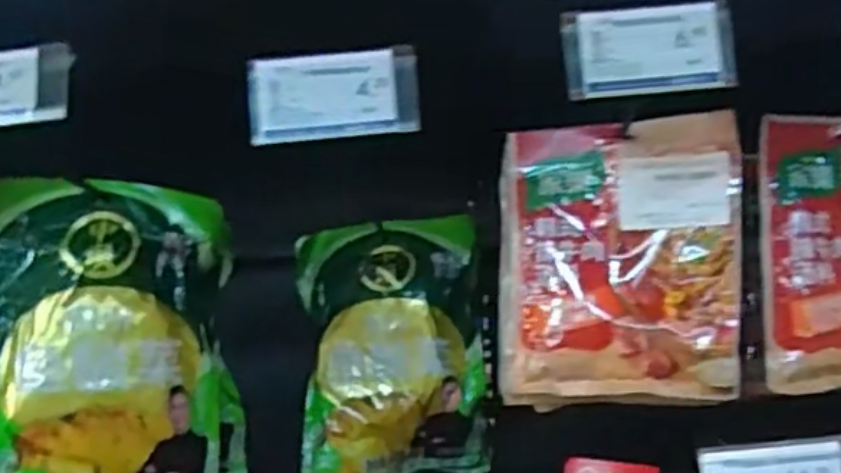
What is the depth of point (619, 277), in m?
0.468
